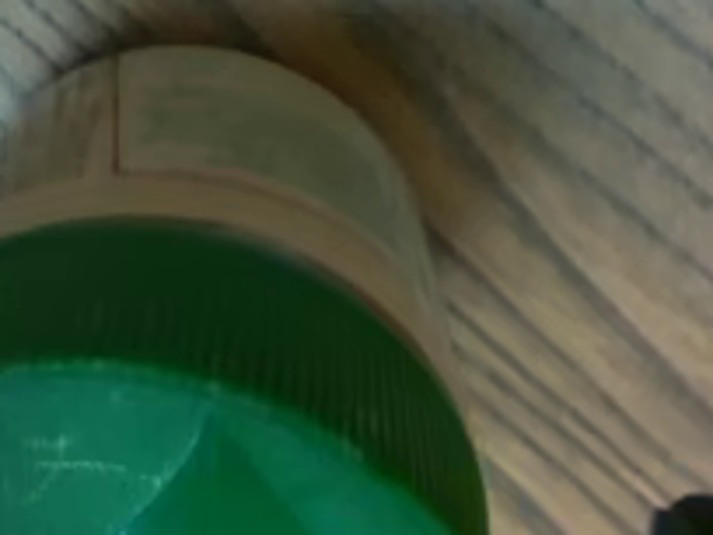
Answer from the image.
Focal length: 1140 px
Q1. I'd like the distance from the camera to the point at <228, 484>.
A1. Approximately 8.3 cm.

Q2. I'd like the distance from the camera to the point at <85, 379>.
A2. Approximately 8.0 cm.

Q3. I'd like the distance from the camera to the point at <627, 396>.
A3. Approximately 18.5 cm.

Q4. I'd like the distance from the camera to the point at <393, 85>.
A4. Approximately 16.1 cm.

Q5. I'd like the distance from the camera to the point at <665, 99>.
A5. Approximately 16.4 cm.

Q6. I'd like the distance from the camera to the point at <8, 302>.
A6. Approximately 8.6 cm.

